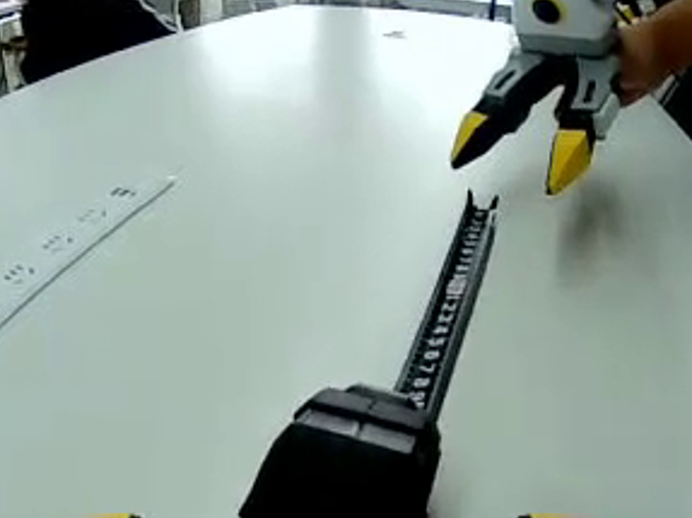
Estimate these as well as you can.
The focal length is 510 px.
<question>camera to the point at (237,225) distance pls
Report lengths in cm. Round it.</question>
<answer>37</answer>
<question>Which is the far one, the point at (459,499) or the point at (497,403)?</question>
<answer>point at (497,403)</answer>
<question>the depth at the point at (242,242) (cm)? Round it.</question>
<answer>35</answer>
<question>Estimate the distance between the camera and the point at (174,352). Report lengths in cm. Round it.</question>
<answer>26</answer>
